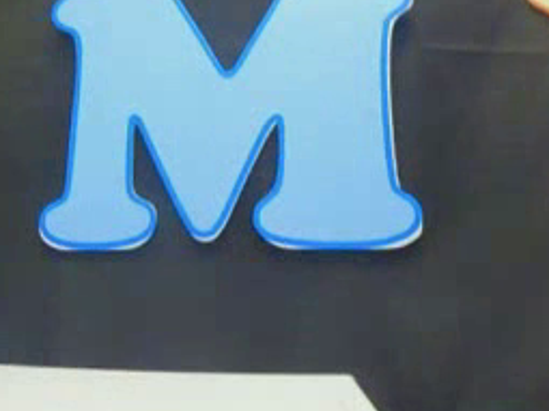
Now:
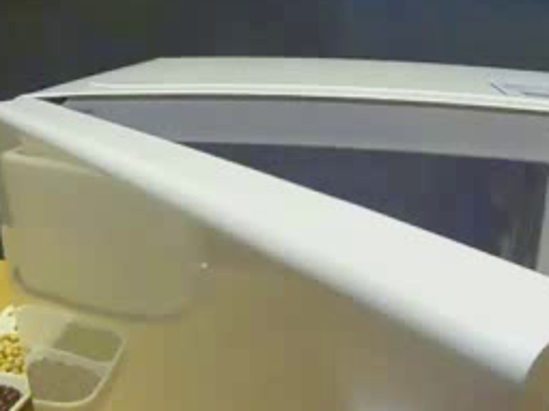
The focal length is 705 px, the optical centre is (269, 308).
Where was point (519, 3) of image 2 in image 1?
[265, 268]
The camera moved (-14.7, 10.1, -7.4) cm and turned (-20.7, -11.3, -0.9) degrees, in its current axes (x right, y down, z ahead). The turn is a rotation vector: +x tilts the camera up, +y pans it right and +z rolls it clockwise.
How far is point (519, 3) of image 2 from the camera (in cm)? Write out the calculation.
Match in image 1: (265, 268)
Lens distortion: too large to triangulate
Depth: about 63.0 cm
